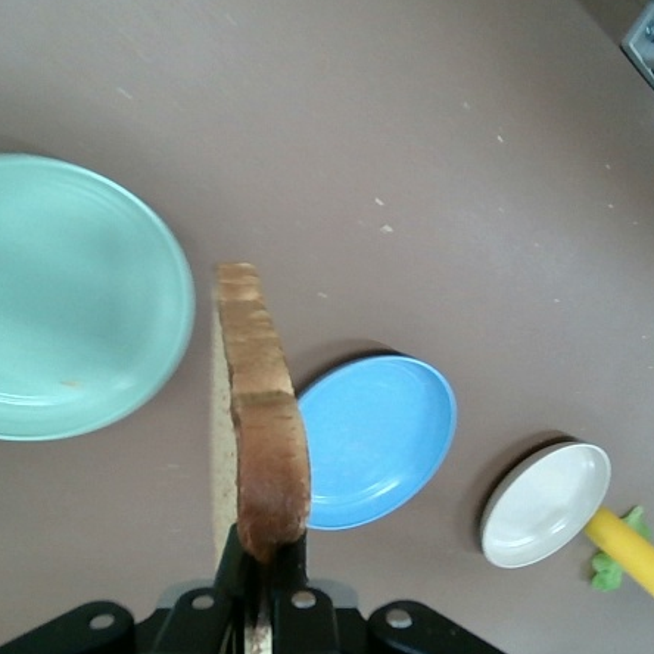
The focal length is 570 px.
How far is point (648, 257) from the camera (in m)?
0.623
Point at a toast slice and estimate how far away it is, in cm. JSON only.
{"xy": [262, 423], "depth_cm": 13.7}
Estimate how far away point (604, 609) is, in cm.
101.3
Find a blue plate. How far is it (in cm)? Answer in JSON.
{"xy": [379, 438], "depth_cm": 57.5}
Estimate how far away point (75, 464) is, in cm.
46.5
